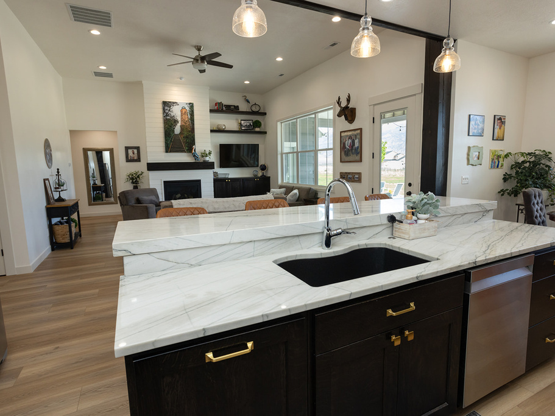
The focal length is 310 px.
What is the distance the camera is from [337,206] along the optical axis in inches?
91.7

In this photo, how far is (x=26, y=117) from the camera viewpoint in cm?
414

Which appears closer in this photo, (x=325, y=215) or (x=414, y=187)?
(x=325, y=215)

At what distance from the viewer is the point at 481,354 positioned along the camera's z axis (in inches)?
58.7

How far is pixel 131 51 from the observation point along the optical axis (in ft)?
17.2

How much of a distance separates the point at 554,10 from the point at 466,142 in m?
1.55

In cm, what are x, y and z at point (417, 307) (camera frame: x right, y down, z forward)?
(59, 42, 126)

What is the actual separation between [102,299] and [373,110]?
443 cm

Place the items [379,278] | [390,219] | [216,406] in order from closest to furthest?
1. [216,406]
2. [379,278]
3. [390,219]

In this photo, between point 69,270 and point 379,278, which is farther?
point 69,270

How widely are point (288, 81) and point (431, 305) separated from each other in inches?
270

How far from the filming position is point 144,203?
18.5 ft

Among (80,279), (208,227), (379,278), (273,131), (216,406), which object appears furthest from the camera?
(273,131)

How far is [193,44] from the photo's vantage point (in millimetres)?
4903

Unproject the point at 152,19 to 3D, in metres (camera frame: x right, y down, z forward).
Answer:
(-1.64, -2.48, 4.06)

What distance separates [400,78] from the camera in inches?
169

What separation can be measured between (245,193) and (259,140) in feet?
5.32

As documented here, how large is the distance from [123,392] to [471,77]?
4.97 meters

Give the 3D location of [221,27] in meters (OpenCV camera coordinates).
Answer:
(-0.78, -2.52, 4.29)

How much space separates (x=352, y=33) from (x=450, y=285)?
4.32 meters

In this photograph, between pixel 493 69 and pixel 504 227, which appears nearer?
pixel 504 227

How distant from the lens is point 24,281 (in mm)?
3559

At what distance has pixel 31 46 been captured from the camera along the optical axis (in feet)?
15.4
